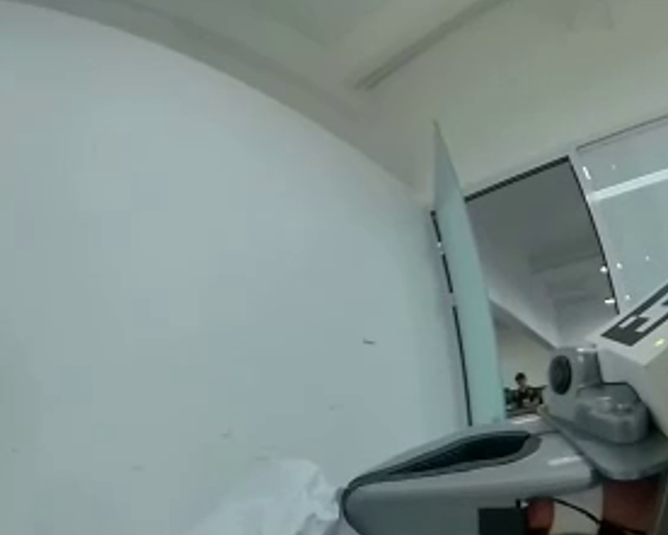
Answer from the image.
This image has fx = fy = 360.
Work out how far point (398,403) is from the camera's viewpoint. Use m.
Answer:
Roughly 1.64 m.
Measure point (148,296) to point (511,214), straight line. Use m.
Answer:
Roughly 2.62 m.
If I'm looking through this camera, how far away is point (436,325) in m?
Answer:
Roughly 2.24 m.
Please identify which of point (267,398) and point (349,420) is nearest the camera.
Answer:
Point (267,398).
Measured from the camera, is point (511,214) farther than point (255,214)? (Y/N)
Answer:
Y.
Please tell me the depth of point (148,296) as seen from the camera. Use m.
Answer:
Roughly 0.88 m.
